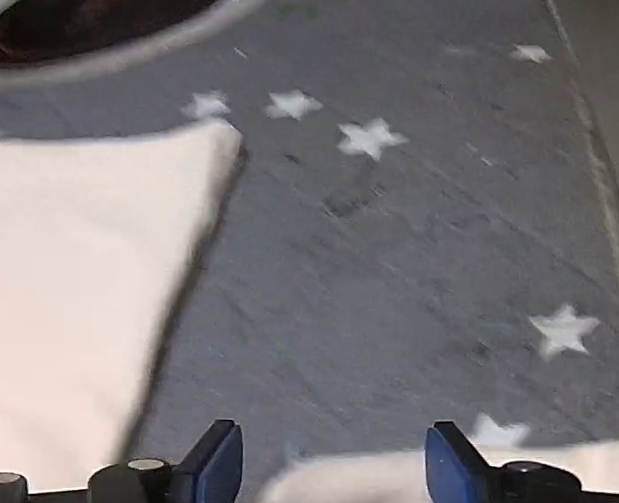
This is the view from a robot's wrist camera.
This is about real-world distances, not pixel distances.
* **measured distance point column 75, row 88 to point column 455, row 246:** 258 mm.
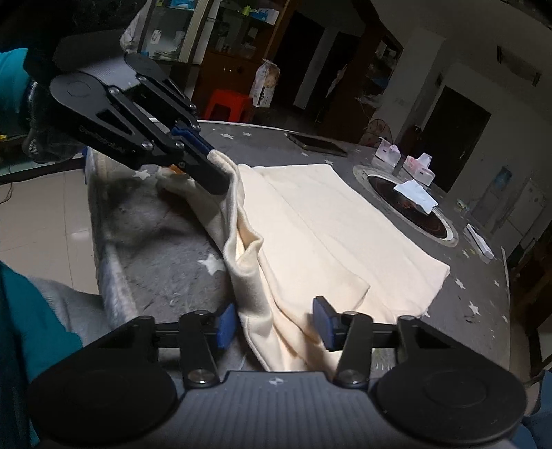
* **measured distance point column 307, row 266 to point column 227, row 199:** 87 mm.
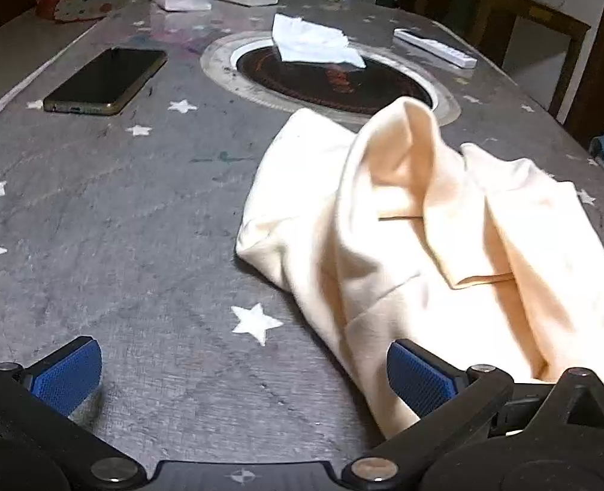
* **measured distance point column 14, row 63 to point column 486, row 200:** 2686 mm.
